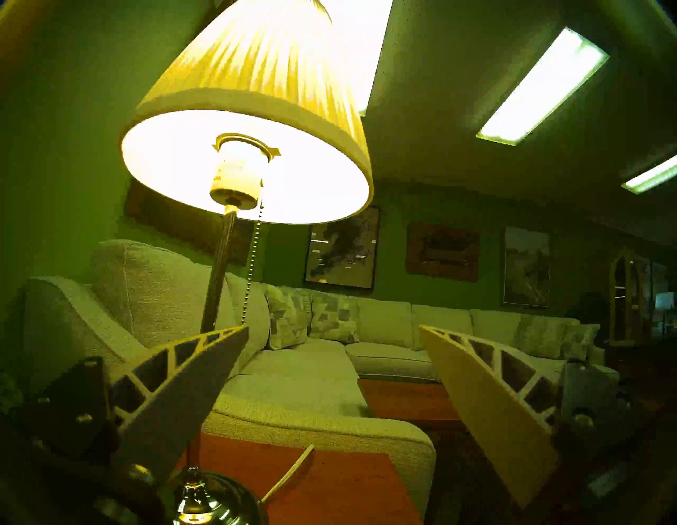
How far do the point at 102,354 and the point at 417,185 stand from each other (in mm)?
3312

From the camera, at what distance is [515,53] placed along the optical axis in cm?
138.5

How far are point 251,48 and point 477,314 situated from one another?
3.057m

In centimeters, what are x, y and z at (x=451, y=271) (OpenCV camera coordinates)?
(137.5, 13.3, 295.3)

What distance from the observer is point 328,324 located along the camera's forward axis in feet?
7.274

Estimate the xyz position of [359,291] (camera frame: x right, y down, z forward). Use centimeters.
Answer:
(28.3, 34.5, 283.8)

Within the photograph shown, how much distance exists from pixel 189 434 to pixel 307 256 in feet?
9.214

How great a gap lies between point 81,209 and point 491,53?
2363mm

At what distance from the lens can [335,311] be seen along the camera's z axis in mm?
2264

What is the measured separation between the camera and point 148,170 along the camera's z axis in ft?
0.747

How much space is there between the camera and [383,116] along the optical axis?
218.6 cm

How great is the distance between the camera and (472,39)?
4.539 feet

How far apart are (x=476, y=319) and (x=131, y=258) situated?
294.0 cm

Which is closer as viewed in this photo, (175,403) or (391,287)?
(175,403)

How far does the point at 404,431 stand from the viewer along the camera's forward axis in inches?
17.91

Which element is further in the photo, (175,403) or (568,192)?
(568,192)

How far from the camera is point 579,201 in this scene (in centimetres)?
297.9

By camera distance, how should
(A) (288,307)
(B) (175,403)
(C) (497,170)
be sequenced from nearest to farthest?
(B) (175,403), (A) (288,307), (C) (497,170)

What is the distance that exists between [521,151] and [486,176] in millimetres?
524

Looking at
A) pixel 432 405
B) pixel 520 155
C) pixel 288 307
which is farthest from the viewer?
pixel 520 155

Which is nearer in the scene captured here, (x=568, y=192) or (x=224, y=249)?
(x=224, y=249)

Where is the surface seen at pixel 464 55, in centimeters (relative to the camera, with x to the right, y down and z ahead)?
(90.3, -141.5, 151.8)

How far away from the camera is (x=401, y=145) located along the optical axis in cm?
254.2
